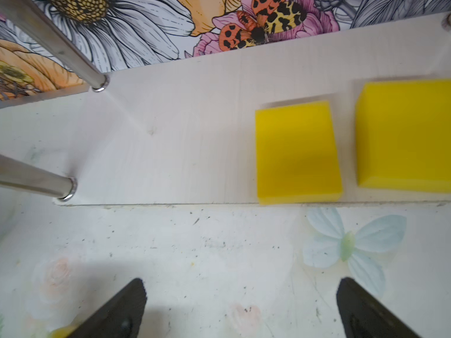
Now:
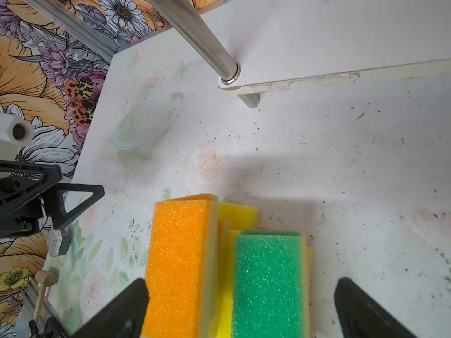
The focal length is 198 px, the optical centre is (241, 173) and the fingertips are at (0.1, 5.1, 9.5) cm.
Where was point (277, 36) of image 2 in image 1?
[112, 157]
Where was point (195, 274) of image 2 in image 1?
out of view
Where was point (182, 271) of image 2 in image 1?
out of view
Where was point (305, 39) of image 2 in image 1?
[134, 166]
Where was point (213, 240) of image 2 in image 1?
out of view
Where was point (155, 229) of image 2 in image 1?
out of view
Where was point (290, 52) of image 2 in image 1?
[121, 176]
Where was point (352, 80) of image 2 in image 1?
[171, 207]
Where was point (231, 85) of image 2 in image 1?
[66, 202]
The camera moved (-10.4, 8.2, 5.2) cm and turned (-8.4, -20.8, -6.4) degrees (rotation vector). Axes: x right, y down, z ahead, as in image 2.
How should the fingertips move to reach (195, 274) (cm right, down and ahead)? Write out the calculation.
Match in image 1: out of view, so can't triangulate
Depth by eye: about 16.7 cm
Right of the camera: about -3.9 cm
Down from the camera: about 7.9 cm
From the fingertips = (right, down, depth) - fingertips = (-3.9, 7.9, 16.7) - (0.1, 5.1, 9.5) = (-4.0, 2.8, 7.2) cm
If I closed now, would that point be between the fingertips? no
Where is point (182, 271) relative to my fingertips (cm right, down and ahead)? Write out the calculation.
Match in image 1: out of view, so can't triangulate
Depth by eye: about 17.5 cm
Right of the camera: about -5.3 cm
Down from the camera: about 8.0 cm
From the fingertips = (right, down, depth) - fingertips = (-5.3, 8.0, 17.5) - (0.1, 5.1, 9.5) = (-5.4, 2.9, 8.0) cm
If I closed now, would that point be between the fingertips? no
